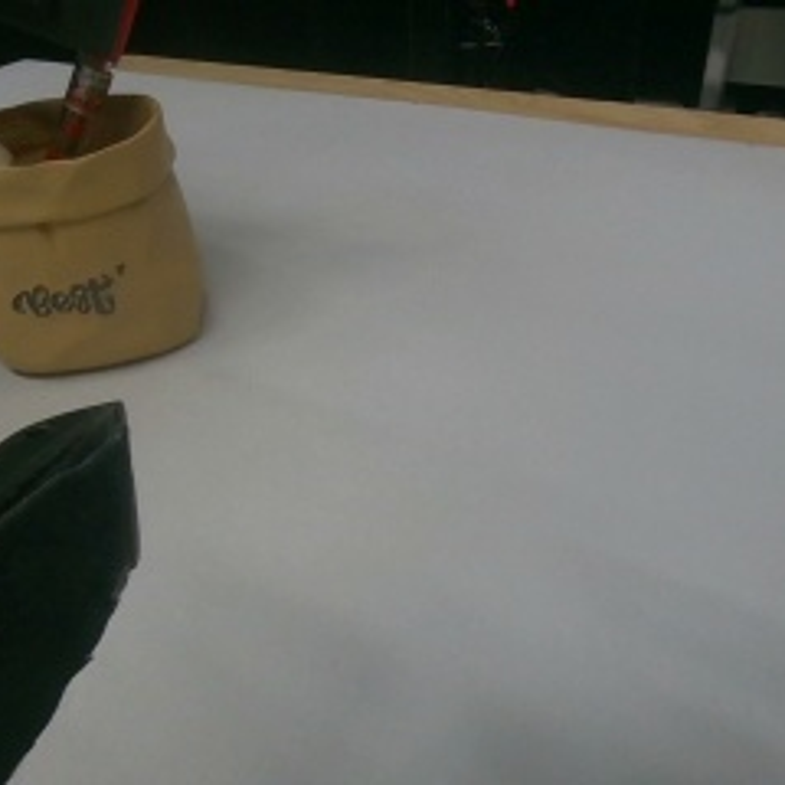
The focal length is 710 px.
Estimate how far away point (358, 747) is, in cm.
14.9
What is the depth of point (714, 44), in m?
1.529
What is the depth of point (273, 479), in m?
0.210
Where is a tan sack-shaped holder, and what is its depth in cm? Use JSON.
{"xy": [70, 227], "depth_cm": 22.2}
